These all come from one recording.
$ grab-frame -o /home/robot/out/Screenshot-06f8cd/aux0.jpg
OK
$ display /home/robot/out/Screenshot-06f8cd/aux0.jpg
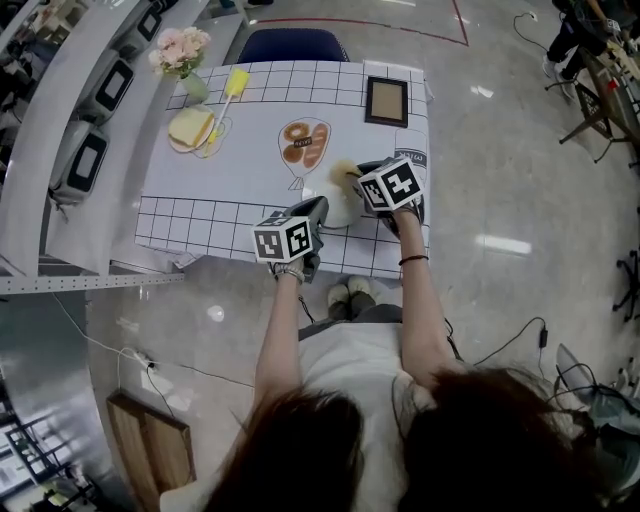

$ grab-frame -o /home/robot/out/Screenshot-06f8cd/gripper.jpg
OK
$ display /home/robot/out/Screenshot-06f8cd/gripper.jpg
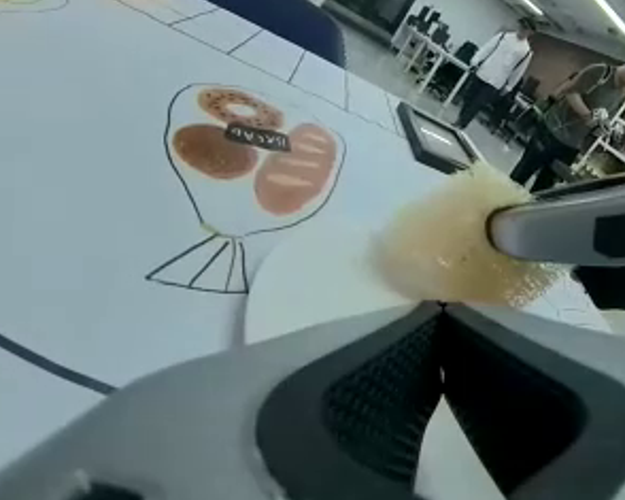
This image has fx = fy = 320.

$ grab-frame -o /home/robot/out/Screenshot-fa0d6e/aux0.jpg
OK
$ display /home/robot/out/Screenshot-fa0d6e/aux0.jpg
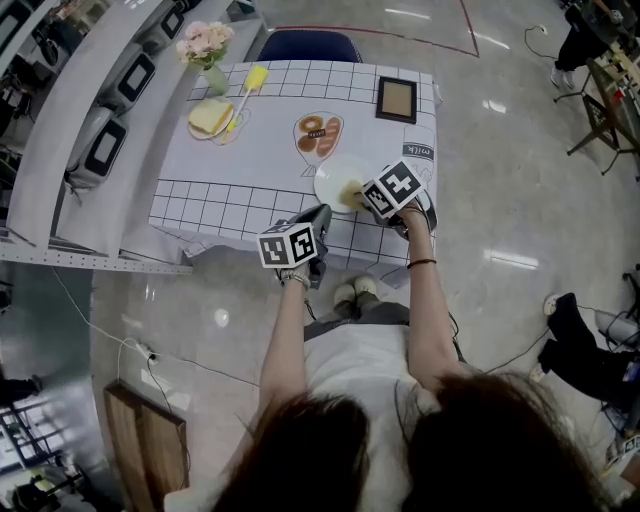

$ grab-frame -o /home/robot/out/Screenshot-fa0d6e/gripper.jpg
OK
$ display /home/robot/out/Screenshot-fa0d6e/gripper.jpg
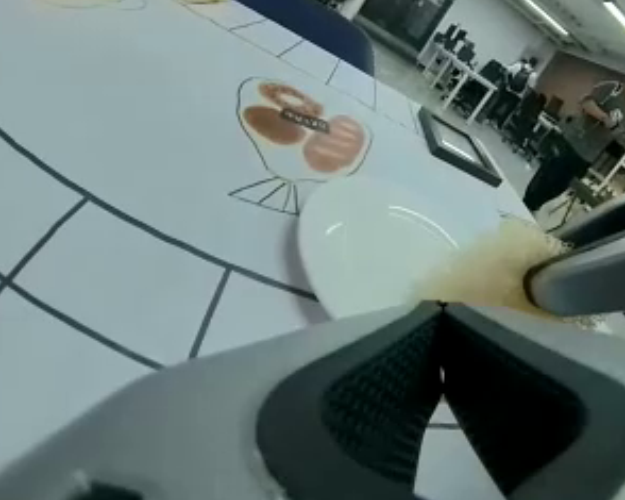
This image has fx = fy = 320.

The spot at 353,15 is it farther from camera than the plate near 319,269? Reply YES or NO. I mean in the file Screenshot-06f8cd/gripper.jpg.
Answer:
YES
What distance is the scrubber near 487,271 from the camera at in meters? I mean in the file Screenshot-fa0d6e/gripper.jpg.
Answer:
0.146 m
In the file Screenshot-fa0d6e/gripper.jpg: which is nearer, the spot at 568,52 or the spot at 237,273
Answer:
The spot at 237,273
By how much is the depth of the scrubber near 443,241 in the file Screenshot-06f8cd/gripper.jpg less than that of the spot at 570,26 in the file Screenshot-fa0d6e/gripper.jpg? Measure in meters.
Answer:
2.460 m
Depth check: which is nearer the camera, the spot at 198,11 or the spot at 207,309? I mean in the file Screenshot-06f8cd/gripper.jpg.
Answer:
The spot at 207,309
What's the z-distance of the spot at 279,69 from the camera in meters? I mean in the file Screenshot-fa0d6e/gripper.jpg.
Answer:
0.337 m
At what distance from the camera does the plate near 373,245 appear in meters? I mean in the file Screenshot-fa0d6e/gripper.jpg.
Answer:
0.201 m
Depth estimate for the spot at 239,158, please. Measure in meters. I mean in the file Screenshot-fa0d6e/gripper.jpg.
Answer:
0.207 m
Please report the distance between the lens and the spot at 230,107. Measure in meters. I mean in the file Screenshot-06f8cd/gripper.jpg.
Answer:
0.238 m
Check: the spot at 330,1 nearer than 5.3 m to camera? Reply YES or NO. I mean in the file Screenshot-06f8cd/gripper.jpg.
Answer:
YES
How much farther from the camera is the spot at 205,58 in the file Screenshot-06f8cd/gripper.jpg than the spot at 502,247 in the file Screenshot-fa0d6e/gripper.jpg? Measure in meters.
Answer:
0.130 m
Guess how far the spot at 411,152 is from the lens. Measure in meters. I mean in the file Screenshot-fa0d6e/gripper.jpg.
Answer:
0.338 m
